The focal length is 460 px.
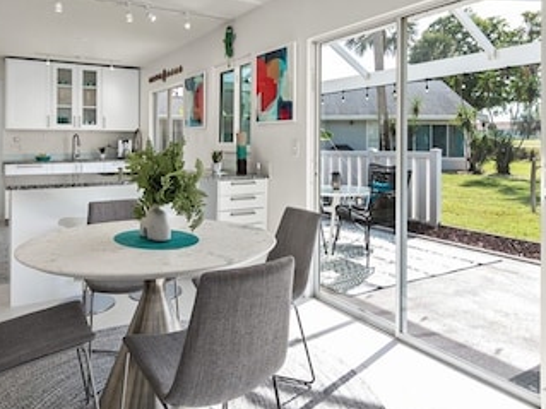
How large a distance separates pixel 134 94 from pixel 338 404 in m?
6.20

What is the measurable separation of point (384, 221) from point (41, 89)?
5.56 metres

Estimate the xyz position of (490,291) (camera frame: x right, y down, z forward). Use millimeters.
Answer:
(1544, 600, 3376)

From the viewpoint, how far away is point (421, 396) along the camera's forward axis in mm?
2346

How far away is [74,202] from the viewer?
3551 mm

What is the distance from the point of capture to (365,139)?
3.25m

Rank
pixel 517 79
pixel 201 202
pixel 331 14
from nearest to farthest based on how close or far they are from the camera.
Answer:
pixel 201 202 < pixel 517 79 < pixel 331 14

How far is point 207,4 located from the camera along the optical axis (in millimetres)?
3840

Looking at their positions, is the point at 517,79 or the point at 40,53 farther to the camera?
the point at 40,53

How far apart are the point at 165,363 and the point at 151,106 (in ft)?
19.3

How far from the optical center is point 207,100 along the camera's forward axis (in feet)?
16.5

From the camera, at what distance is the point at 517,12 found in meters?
2.30

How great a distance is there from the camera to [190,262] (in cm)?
172

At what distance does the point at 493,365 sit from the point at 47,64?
6593 mm

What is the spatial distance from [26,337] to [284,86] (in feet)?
8.75

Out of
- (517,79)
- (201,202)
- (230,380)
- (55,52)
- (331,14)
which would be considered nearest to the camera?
(230,380)

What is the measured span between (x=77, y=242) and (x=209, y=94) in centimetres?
328

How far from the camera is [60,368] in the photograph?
8.25 ft

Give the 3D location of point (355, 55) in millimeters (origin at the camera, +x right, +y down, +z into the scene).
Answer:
(598, -1103, 3259)

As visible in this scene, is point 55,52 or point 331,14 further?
point 55,52

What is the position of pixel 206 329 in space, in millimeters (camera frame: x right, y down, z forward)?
(-191, 345, 1336)

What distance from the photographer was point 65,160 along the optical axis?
7030 mm
